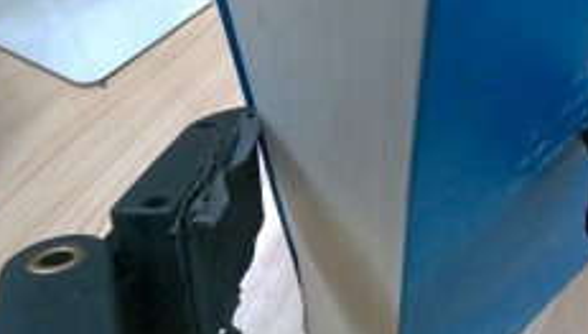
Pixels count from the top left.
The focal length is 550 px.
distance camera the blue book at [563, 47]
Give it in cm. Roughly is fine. 7 cm
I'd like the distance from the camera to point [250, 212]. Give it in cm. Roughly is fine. 10 cm
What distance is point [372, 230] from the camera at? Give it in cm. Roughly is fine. 8 cm
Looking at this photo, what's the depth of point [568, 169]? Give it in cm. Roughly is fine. 10 cm
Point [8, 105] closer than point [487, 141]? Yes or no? no
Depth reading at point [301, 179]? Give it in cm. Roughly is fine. 10 cm
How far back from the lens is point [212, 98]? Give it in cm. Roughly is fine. 26 cm
